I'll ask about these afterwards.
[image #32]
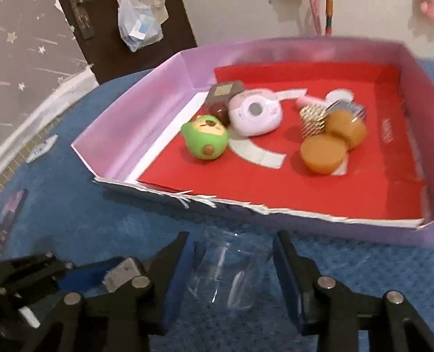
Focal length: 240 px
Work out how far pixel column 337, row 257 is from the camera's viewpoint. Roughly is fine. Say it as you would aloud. thirteen centimetres
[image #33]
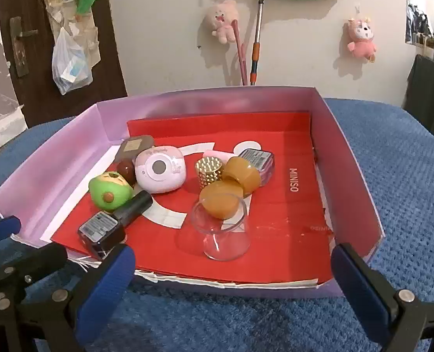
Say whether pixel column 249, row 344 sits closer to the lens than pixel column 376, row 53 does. yes
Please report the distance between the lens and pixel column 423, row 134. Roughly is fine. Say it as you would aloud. twenty-seven centimetres
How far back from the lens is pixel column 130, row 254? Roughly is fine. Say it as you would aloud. ten centimetres
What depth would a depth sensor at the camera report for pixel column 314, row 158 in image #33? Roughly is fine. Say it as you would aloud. twenty-four centimetres
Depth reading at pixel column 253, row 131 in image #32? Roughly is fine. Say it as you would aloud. twenty-two centimetres
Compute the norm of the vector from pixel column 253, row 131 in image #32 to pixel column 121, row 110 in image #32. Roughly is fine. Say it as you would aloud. fifteen centimetres
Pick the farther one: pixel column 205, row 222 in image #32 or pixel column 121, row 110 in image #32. pixel column 121, row 110 in image #32
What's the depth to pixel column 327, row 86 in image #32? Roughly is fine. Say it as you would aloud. twenty-six centimetres
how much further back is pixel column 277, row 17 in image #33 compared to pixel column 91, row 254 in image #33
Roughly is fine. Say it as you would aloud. eighty-four centimetres
